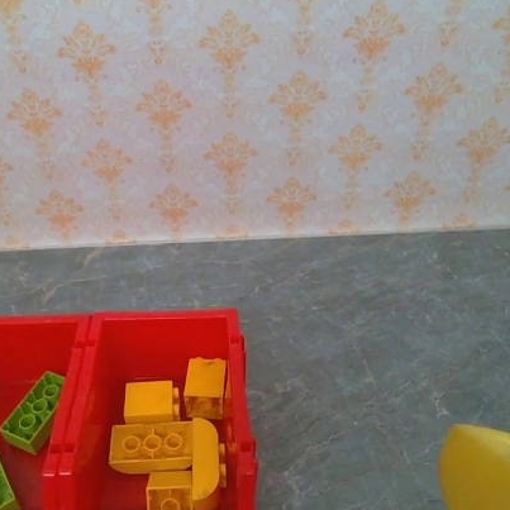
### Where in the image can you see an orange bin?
(x=162, y=322)

